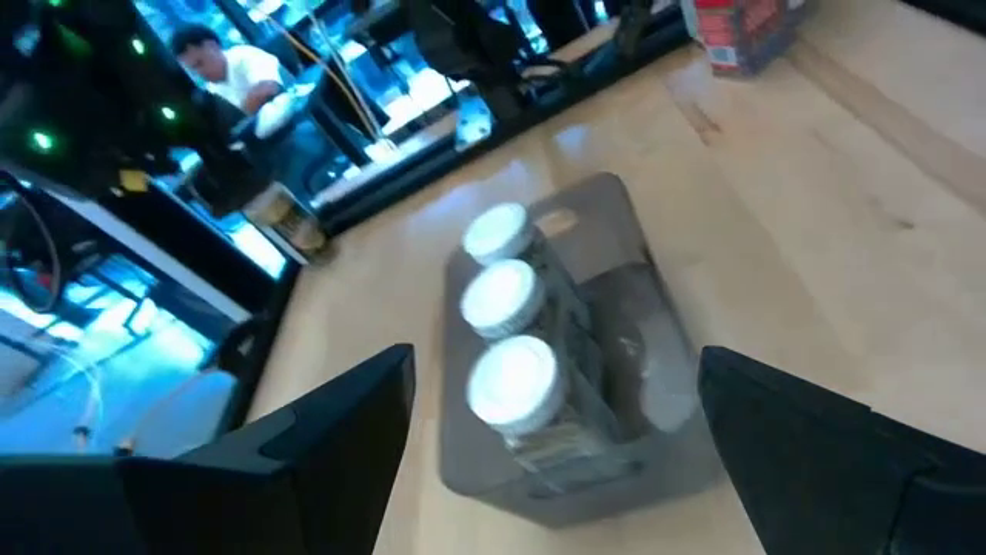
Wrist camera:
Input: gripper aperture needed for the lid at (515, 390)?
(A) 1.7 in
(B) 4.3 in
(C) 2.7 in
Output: (A) 1.7 in
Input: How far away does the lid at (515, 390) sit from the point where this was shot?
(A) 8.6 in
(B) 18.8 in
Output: (A) 8.6 in
